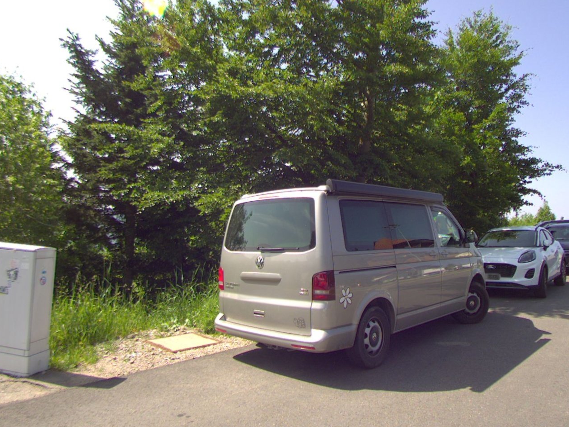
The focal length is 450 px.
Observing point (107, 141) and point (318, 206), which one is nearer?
point (318, 206)

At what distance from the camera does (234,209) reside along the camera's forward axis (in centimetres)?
563

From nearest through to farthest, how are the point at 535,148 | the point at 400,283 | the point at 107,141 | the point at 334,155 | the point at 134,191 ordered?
the point at 400,283 → the point at 334,155 → the point at 134,191 → the point at 107,141 → the point at 535,148

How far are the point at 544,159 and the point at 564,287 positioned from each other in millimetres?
7862

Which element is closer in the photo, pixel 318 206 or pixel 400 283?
pixel 318 206

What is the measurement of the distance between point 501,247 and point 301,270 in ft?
23.7

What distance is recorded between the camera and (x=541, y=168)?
18214mm

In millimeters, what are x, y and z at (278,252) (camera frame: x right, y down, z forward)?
(-66, 401, 4742)

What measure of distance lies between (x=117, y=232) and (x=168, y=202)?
16.1 feet

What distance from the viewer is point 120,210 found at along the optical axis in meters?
12.7

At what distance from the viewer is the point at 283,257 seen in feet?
15.5

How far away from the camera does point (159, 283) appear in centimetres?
1264

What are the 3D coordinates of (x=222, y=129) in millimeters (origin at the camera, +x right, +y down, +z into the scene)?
(-1369, -1771, 9891)

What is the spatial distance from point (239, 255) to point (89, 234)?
845 centimetres

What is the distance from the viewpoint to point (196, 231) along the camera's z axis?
34.3 feet

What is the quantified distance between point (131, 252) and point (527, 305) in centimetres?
1145

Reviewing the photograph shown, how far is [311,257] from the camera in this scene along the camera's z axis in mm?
4446

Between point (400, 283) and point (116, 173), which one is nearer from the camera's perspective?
point (400, 283)

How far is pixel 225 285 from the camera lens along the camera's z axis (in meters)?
5.44

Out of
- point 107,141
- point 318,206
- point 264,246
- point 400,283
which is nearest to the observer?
point 318,206

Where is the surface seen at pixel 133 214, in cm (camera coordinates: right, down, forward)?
(-473, 4, 1400)

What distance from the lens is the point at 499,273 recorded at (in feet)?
30.9

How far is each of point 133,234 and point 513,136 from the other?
14.7m
